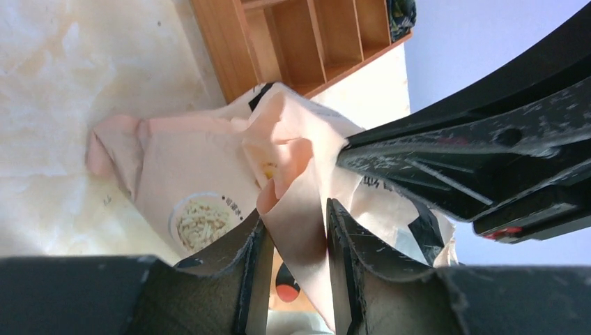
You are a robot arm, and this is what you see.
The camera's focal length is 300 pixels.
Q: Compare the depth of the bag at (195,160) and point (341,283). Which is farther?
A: the bag at (195,160)
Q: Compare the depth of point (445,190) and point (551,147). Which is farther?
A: point (445,190)
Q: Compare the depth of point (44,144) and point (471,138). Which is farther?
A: point (44,144)
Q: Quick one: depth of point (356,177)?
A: approx. 17.1 cm
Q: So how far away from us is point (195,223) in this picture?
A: approx. 19.1 cm
